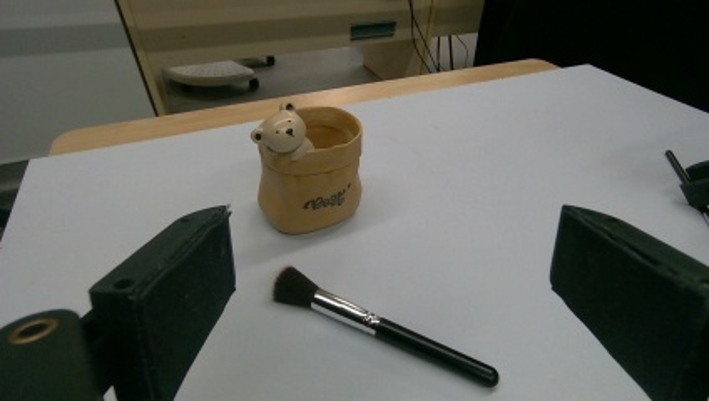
How long is the tan bear-faced cup?
Answer:
100 millimetres.
What does the tan bear-faced cup measure across?
Answer:
69 millimetres.
Which is closer: the brush handle, the tan bear-faced cup?
Answer:
The brush handle.
